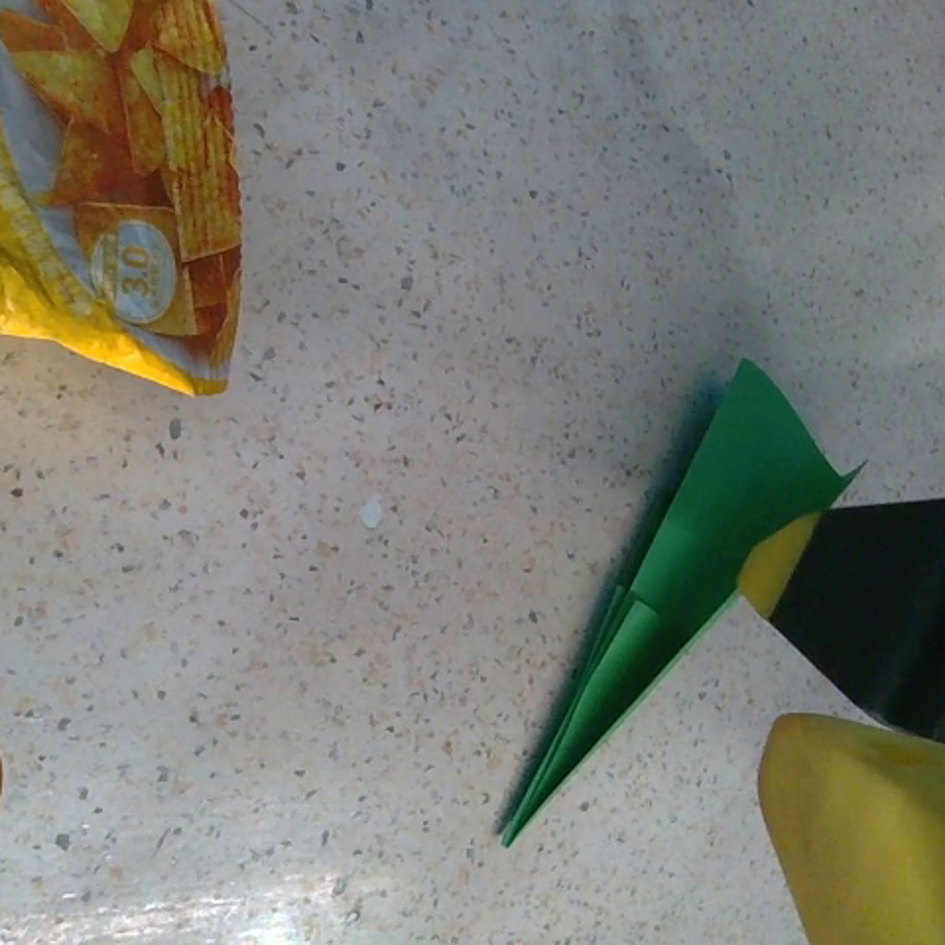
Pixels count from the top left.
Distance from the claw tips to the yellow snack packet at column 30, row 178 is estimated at 0.118 m.
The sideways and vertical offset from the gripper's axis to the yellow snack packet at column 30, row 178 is 0.064 m to the left and 0.057 m up.
